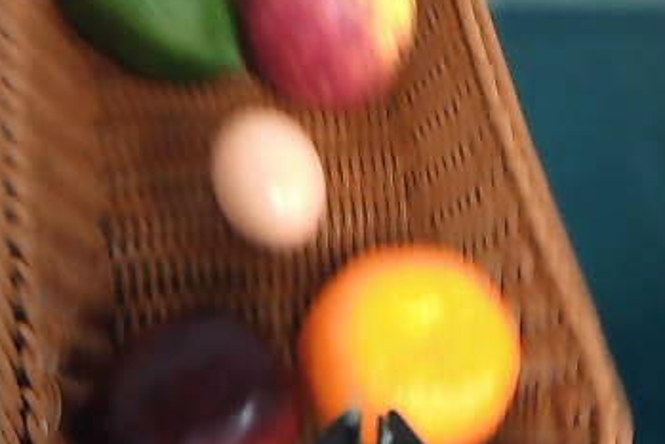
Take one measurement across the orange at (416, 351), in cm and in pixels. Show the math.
Actual size ≈ 7.6 cm
Edges: (300, 338), (519, 364)
Size in the image = √((519 - 300)² + (364 - 338)²) = 221 px
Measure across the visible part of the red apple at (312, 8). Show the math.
Actual size ≈ 7.0 cm
Edges: (241, 8), (414, 8)
Size in the image = 414 - 241 = 173 px
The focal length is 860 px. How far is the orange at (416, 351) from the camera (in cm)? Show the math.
Depth = focal length · actual size / size in the image = 860 · 7.6 / 221 = 29.6 cm
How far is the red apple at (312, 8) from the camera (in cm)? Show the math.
Depth = focal length · actual size / size in the image = 860 · 7.0 / 173 = 34.8 cm
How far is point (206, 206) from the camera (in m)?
0.36
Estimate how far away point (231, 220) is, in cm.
32.8
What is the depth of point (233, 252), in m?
0.35
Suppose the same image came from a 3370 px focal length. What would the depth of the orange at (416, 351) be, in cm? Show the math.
Depth = focal length · actual size / size in the image = 3370 · 7.6 / 221 = 115.9 cm
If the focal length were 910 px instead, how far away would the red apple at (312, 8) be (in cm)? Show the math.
Depth = focal length · actual size / size in the image = 910 · 7.0 / 173 = 36.8 cm
